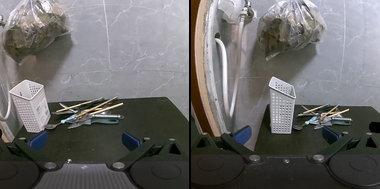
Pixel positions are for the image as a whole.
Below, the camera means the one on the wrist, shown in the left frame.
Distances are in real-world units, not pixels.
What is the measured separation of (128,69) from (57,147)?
1.377 ft

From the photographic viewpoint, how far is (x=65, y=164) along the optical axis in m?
0.05

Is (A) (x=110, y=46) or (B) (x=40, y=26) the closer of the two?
(B) (x=40, y=26)

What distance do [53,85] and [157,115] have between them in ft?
1.57

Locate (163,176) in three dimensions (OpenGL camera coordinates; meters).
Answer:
(0.035, -0.039, -0.039)

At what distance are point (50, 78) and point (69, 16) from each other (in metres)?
0.29

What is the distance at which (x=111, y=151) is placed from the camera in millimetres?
294

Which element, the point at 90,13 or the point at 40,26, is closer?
the point at 40,26

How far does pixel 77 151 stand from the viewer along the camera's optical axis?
0.30 metres

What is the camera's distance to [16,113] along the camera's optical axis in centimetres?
61.6

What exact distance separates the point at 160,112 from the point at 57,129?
16.18 inches

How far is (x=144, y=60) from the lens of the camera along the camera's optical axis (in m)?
0.47

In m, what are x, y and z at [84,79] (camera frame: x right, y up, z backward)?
(-0.044, 0.068, -0.519)

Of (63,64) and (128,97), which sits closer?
(63,64)

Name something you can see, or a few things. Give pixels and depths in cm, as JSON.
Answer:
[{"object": "spoon", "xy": [52, 126], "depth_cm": 38.7}, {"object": "grey marble-look tile wall", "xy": [146, 49], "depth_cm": 45.2}, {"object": "black tabletop", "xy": [153, 127], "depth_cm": 35.9}]

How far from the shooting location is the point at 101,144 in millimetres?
319

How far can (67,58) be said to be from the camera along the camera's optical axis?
0.48 meters

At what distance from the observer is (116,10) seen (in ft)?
1.25
